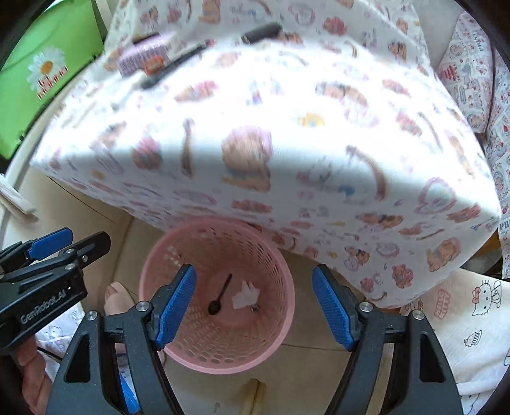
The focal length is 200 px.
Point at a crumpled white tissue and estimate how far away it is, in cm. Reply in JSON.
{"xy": [244, 295], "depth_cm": 44.7}
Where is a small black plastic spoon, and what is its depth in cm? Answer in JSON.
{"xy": [220, 295], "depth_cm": 45.5}
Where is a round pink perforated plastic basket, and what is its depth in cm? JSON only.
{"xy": [271, 335], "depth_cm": 25.5}
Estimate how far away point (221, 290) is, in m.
0.464
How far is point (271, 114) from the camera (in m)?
0.095
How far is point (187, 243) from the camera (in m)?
0.338
